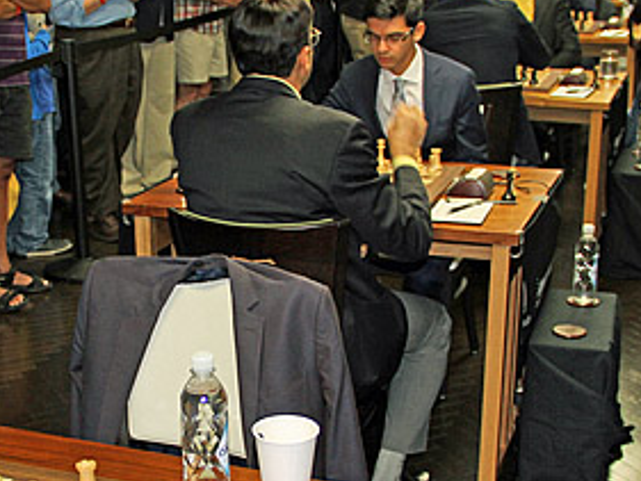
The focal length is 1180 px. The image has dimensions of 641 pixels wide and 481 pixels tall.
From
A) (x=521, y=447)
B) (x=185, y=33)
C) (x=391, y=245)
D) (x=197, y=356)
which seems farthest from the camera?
(x=185, y=33)

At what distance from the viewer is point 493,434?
3846mm

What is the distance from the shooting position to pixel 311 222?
327cm

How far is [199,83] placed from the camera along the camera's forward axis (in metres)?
7.74

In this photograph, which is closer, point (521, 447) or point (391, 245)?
point (391, 245)

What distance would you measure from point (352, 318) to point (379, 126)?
1.48 m

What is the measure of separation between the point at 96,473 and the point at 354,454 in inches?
25.2

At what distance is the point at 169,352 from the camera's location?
2540 mm

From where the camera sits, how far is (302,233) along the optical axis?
123 inches

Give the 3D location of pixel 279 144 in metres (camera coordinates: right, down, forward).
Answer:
(-0.11, -0.26, 3.24)

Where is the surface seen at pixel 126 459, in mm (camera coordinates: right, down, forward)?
(-388, 439, 2322)

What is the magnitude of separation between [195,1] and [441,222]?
168 inches

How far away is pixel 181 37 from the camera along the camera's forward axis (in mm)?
7582

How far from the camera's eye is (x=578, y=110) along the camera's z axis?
20.9 ft

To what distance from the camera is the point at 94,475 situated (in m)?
2.15

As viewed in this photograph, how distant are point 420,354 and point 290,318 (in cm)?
146

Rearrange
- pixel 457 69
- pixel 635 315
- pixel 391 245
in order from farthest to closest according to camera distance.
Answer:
pixel 635 315 → pixel 457 69 → pixel 391 245

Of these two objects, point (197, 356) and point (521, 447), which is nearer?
point (197, 356)

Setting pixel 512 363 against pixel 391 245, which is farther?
pixel 512 363

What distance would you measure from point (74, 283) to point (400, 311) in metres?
2.87

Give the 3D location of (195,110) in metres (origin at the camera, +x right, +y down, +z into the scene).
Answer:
(-0.36, -0.37, 3.42)

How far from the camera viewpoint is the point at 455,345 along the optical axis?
5.41 m

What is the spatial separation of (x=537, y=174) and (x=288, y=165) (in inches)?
62.6
